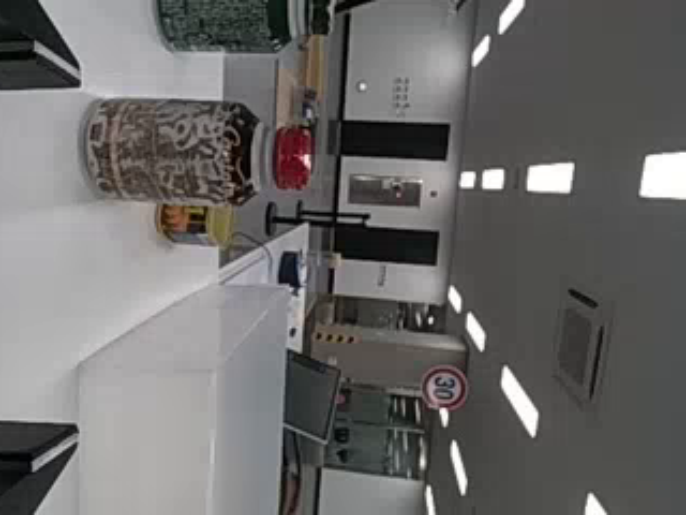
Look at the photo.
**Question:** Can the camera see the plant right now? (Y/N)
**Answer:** N

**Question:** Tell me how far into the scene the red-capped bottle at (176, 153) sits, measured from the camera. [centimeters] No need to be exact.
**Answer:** approximately 26 cm

